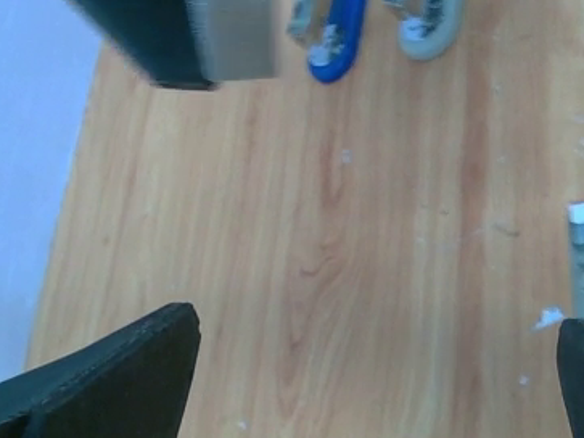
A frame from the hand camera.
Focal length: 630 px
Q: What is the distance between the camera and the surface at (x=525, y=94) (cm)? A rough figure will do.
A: Approximately 29 centimetres
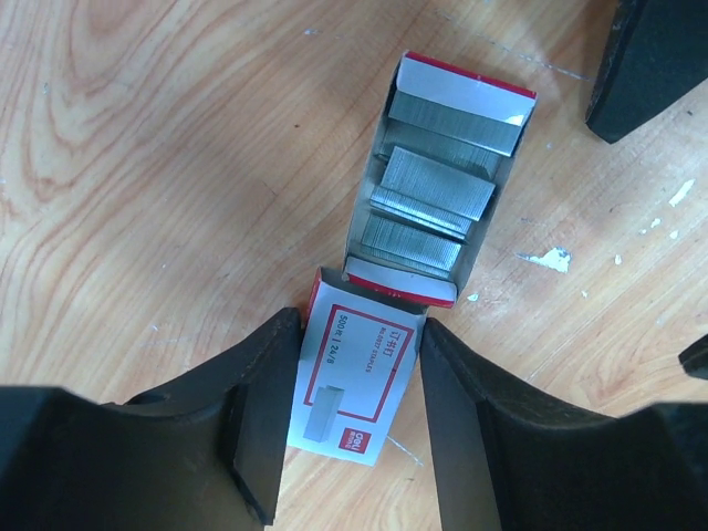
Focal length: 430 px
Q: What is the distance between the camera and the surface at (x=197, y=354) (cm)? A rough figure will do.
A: Approximately 16 centimetres
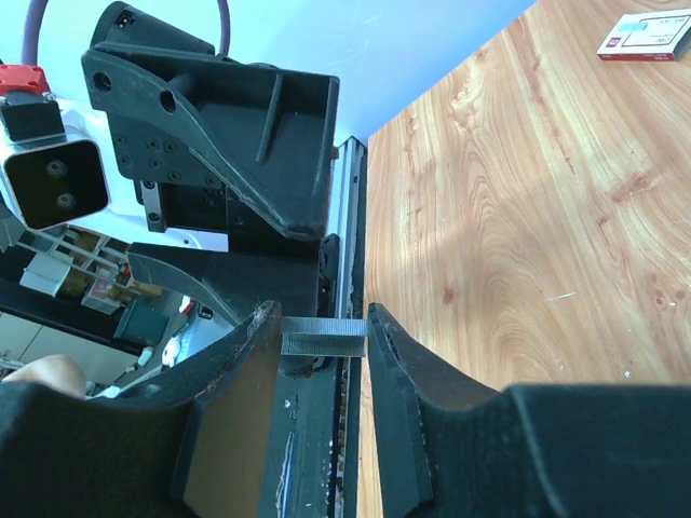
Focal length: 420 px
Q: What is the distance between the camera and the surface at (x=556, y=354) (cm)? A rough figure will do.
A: Approximately 30 centimetres
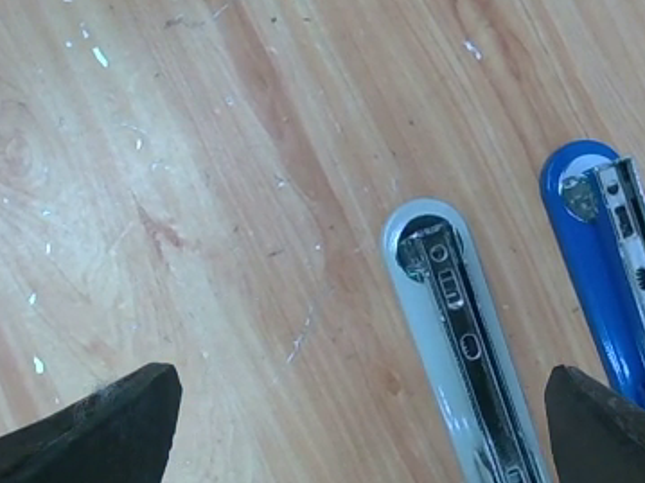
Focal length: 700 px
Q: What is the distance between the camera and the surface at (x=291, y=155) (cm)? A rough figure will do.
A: Approximately 29 centimetres
